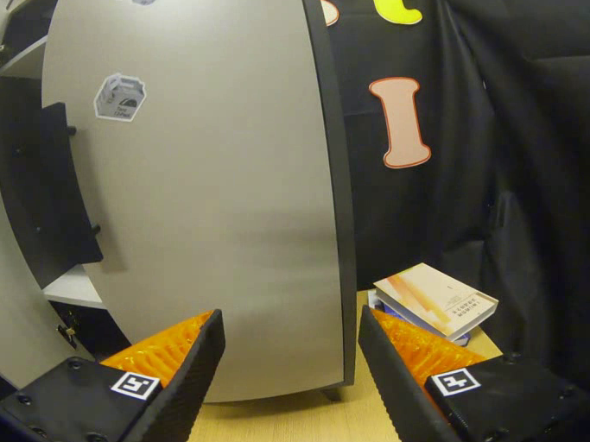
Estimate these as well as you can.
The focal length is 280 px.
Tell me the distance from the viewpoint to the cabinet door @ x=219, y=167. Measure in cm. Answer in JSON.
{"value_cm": 20.3}
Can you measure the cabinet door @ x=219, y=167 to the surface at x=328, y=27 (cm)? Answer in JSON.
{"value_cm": 69.6}
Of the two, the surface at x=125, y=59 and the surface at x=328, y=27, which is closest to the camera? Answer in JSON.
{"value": "surface at x=125, y=59"}
